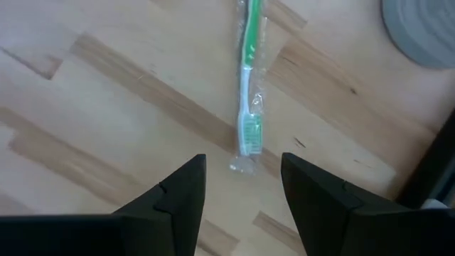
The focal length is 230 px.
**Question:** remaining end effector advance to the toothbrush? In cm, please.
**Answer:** 6.6cm in the pointing direction.

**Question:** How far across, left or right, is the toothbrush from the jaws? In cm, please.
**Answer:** 0.6cm to the right to line up with the toothbrush.

